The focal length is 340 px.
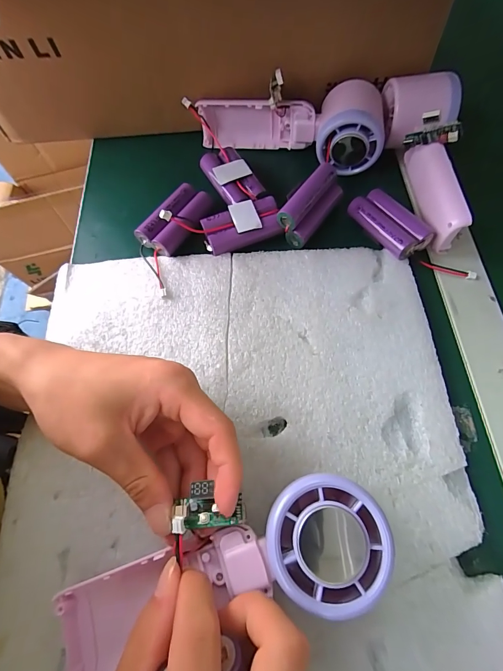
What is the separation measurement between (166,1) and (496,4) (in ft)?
3.618

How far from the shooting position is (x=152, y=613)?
14.8 centimetres

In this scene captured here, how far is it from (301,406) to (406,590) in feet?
0.369

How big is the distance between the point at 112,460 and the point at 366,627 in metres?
0.160

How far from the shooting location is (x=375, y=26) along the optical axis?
10.89 inches

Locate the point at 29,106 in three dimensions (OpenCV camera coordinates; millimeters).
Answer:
(-201, -207, 312)

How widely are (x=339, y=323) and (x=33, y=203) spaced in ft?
1.872

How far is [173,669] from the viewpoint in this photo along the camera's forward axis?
12.6 centimetres

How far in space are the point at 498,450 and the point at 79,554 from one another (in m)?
0.267

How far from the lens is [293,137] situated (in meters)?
0.320

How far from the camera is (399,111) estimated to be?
0.301 m

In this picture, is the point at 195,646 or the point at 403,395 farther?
the point at 403,395

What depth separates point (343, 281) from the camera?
0.264 metres

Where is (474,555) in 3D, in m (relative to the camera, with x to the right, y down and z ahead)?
(0.130, 0.129, 0.201)

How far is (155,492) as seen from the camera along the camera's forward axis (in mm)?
171

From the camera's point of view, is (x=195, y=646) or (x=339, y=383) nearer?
(x=195, y=646)

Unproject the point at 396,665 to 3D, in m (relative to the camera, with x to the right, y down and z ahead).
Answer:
(0.075, 0.169, 0.177)

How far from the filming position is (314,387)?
9.20 inches

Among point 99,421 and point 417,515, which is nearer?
point 99,421

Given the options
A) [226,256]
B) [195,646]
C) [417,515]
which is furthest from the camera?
[226,256]

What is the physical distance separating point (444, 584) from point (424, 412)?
0.306 ft

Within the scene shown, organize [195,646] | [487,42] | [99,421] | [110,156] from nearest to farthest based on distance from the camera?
[195,646] → [99,421] → [110,156] → [487,42]

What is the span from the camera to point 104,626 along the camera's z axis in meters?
0.177
